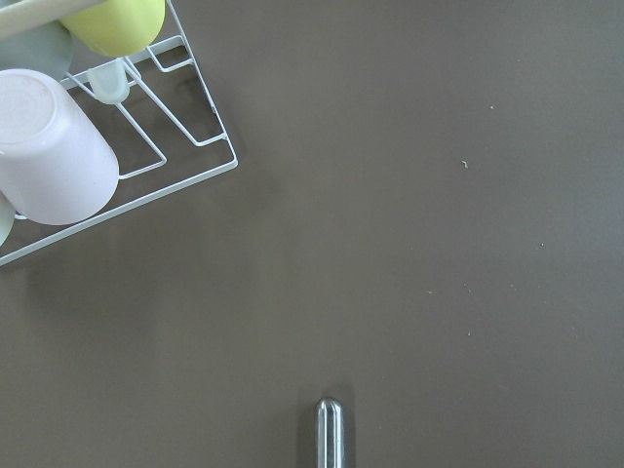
(1) Which one is closer up, the surface at 68,152 or the surface at 264,406?
Solution: The surface at 68,152.
(2) Give the depth of the surface at 224,75 relative to the camera. Use centimeters. Roughly is fine.
Solution: 42 cm.
(3) What is the distance between the camera and the steel muddler at 330,433? Use centimeters. Roughly is fine.
Solution: 37 cm.
(4) I want to know how far the surface at 496,49 is from the camera. Use centimeters. Roughly is fine.
Solution: 44 cm.
(5) I'd like the distance from the camera to the surface at 154,448. Use centimeters. Roughly is fine.
Solution: 37 cm.
(6) How far is the surface at 318,217 from where the picture was taken? Use centimeters. Roughly is fine.
Solution: 41 cm.
(7) depth from camera for the surface at 290,263
Use centimeters. Roughly is fine.
Solution: 40 cm.
